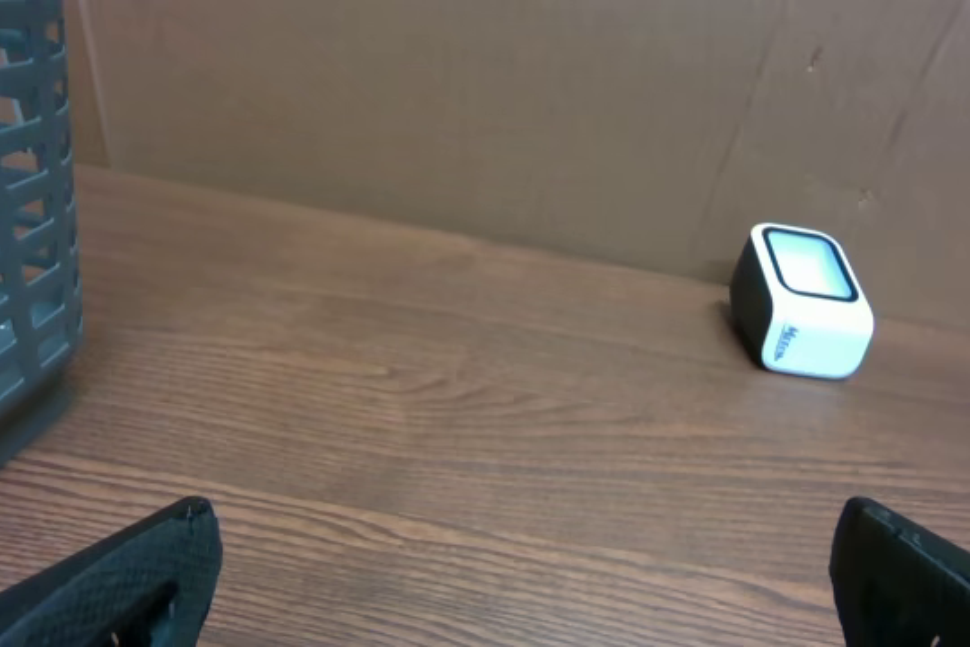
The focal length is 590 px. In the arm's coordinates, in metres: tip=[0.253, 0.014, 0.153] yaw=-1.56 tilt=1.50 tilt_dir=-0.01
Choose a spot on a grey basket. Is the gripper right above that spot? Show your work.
Grey basket: at (8, 245)
Spot straight below the gripper: below the picture
Gap right in the picture ≈ -0.203 m
Gap up in the picture ≈ 0.159 m
Picture right, in the arm's axes = (cos(yaw), sin(yaw)) = (cos(-1.56), sin(-1.56)) = (0.011, -1.000)
Picture up, in the arm's axes = (-sin(yaw), cos(yaw)) = (1.000, 0.011)
Move = gap right · picture right + gap up · picture up = -0.203 · (0.011, -1.000) + 0.159 · (1.000, 0.011) = (0.157, 0.205) m
Goal = tip + move = (0.253, 0.014) + (0.157, 0.205) = (0.410, 0.219) m
Distance to move = √(0.157² + 0.205²) = 0.258 m
Lined up (within 0.02 m)? 0.258 ≥ 0.02, so no
